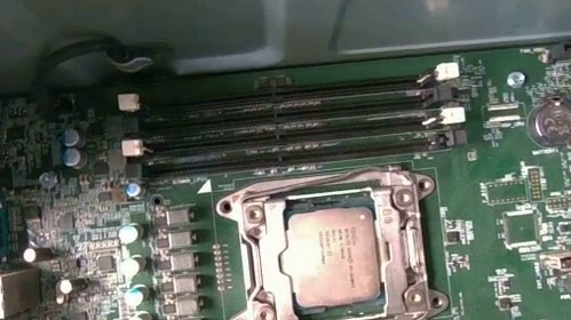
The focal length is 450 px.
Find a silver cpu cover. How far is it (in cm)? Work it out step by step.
Position in the image: (405, 246)
Endpoints: (243, 266), (423, 246)
Apparent size = sqrt((423 - 243)^2 + (266 - 246)^2) = 181 px
True size: about 8.3 cm
Distance from the camera = focal length * true size / apparent size = 450 * 8.3 / 181 = 20.6 cm
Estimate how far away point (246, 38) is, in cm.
19.0
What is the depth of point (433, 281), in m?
0.215
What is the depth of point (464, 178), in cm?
21.7
